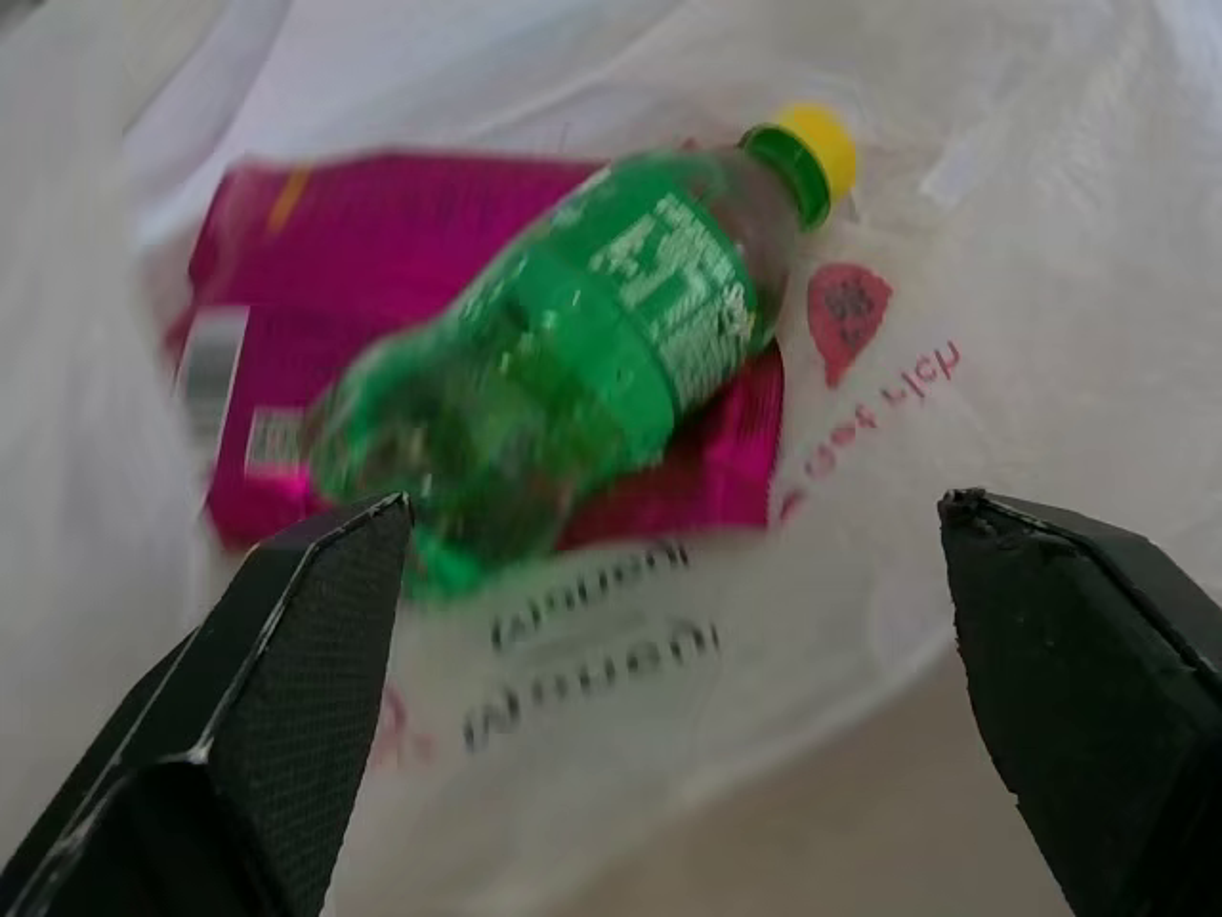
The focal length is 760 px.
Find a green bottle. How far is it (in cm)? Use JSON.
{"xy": [554, 383], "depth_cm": 14.4}
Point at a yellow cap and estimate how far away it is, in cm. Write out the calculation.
Pixel: (816, 128)
Endpoints: (795, 106), (852, 182)
Apparent span = √((852 − 795)² + (182 − 106)²) = 95 px
True span ≈ 2.4 cm
Distance = focal length × true span / apparent span = 760 × 2.4 / 95 = 19.2 cm
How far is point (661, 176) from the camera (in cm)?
15.9
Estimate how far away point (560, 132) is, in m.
0.24
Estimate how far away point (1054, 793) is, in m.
0.07
